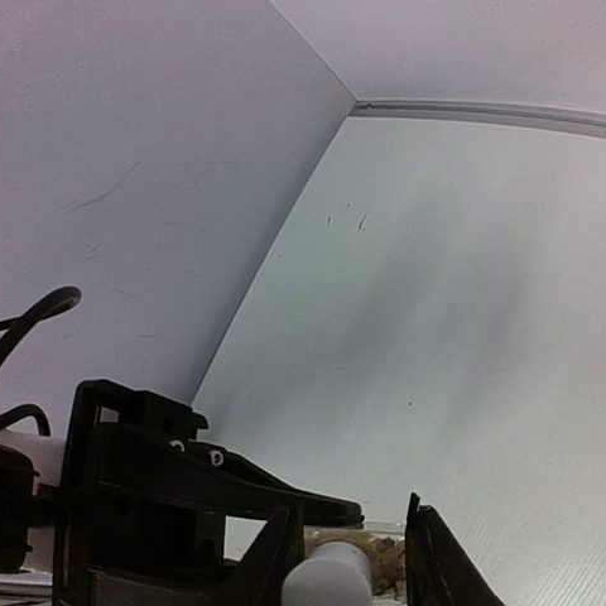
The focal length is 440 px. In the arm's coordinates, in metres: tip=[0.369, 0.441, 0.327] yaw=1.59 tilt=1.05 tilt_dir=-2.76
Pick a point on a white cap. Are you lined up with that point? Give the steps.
White cap: pixel (327, 575)
Where the gripper would land if it went straight down: (550, 501)
Error right in the picture ≈ 0.007 m (as if seen from straight overhead; perspective puts the point's pixel left of the landing spot)
Error up in the picture ≈ -0.010 m
Picture right, in the arm's axes = (cos(yaw), sin(yaw)) = (cos(1.59), sin(1.59)) = (-0.019, 1.000)
Picture up, in the arm's axes = (-sin(yaw), cos(yaw)) = (-1.000, -0.019)
Move = error right × picture right + error up × picture up = 0.007 × (-0.019, 1.000) + (-0.010) × (-1.000, -0.019) = (0.010, 0.007) m
Target = tip + move = (0.369, 0.441) + (0.010, 0.007) = (0.379, 0.448) m
Length of the move = √(0.010² + 0.007²) = 0.012 m
Lined up (within 0.02 m)? 0.012 < 0.02, so yes
